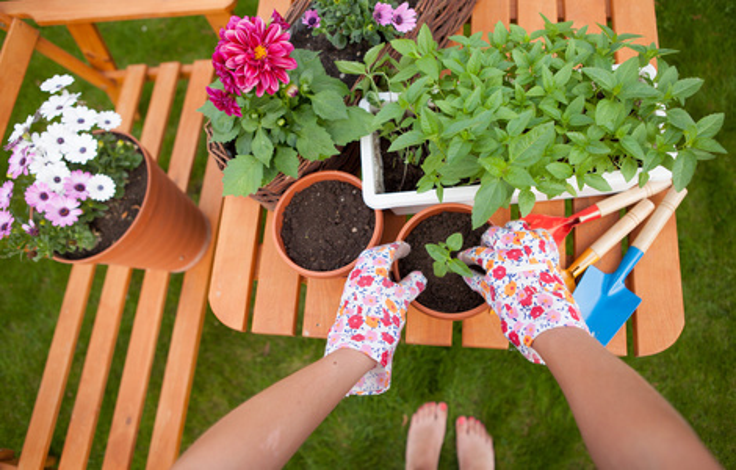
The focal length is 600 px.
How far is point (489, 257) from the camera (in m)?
0.768
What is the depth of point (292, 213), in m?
0.848
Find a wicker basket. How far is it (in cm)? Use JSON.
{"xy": [285, 180], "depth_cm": 81.3}
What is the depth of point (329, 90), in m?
0.739
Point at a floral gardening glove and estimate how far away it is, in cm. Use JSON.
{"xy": [375, 314], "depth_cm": 76.1}
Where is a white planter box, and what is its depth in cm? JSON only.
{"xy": [454, 193], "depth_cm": 77.5}
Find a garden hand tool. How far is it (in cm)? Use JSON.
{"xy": [611, 287], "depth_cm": 83.6}
